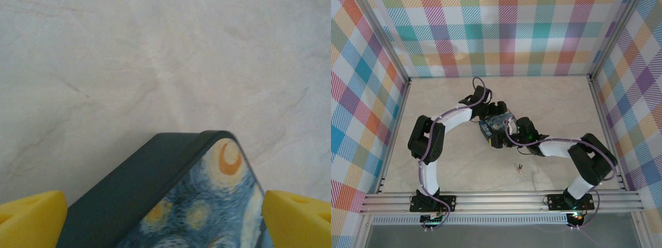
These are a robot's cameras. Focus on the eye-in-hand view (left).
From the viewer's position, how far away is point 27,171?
132 mm

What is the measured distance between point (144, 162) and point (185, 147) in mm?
33

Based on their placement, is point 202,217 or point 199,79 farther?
point 199,79

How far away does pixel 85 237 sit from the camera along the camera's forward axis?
0.314ft

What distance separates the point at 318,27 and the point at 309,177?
25.9 centimetres

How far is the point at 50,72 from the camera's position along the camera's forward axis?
5.55 inches

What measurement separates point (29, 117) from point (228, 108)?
19.1cm

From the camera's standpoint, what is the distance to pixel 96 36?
0.517ft

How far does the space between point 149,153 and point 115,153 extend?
0.106 feet

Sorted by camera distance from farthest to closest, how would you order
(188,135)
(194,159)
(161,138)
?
(161,138), (188,135), (194,159)

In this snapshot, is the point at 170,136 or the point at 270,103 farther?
the point at 270,103

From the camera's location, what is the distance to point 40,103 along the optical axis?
0.451ft

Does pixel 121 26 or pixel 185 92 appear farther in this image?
pixel 185 92

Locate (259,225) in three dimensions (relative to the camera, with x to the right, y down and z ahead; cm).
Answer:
(6.5, 6.7, 13.4)

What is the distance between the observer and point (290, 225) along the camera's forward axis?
0.07 m

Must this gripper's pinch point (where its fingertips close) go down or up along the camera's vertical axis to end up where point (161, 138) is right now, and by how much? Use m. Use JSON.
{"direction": "up", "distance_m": 0.024}

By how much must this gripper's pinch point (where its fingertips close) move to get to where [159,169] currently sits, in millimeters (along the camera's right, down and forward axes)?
(-3, -10, 21)

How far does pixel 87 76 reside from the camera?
0.15 m

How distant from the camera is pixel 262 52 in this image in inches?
10.47

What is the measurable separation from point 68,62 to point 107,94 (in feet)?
0.12

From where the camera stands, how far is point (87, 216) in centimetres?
11.4

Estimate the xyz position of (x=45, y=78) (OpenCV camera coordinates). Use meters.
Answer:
(-0.081, -0.032, 0.139)

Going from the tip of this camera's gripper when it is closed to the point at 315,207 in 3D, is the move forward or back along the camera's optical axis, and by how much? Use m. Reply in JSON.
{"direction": "back", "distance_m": 0.021}

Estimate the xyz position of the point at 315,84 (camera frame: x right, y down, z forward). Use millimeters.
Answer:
(261, -68, 341)

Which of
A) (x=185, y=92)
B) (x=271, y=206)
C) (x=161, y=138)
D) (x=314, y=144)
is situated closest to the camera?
(x=271, y=206)

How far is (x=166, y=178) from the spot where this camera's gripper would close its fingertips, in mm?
12
